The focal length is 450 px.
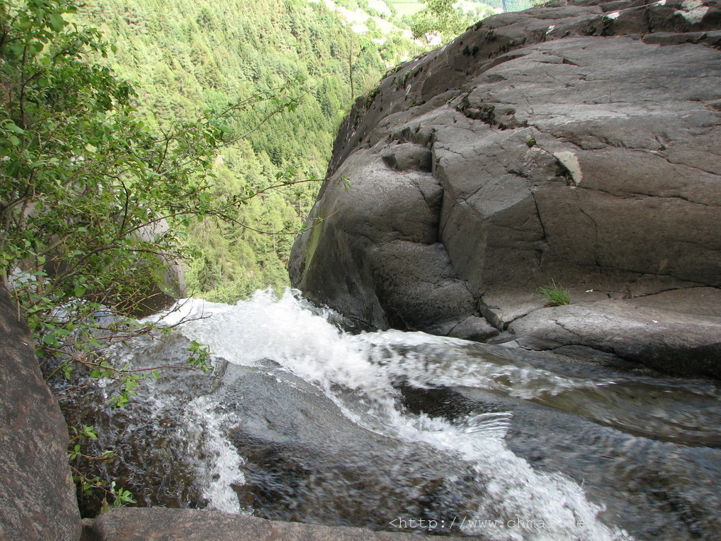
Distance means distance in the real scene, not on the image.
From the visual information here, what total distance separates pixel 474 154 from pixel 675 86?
276 cm

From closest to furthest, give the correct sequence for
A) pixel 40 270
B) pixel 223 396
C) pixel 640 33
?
1. pixel 40 270
2. pixel 223 396
3. pixel 640 33

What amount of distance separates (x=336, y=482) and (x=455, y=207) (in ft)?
15.2

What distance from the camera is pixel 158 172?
3.30m

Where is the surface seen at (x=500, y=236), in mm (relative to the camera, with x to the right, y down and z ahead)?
(1848, -447, 5908)

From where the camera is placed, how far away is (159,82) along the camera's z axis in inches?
2605

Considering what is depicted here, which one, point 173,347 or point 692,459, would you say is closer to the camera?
point 692,459

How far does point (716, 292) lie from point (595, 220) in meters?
1.41

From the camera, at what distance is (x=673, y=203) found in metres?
4.99

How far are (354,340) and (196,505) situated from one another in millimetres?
3165

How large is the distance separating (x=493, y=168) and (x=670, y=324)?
3123mm

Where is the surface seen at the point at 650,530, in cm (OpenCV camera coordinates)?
(157, 141, 242)

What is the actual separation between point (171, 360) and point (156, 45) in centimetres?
8948

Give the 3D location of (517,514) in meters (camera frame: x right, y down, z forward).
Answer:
(0.92, 1.43, 2.61)

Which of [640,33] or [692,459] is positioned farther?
[640,33]

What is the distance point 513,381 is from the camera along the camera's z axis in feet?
13.2

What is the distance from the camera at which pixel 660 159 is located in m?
5.30

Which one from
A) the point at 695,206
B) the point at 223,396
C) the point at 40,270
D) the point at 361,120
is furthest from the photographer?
the point at 361,120

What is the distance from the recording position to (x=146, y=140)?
10.8 ft

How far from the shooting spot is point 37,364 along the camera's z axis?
233 cm

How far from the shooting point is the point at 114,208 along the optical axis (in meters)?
3.17

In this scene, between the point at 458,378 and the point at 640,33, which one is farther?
the point at 640,33

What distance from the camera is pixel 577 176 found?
5.61 m
